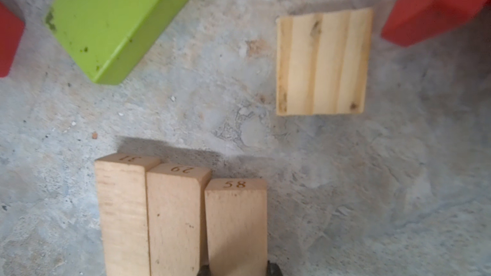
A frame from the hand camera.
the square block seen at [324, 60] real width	29 millimeters
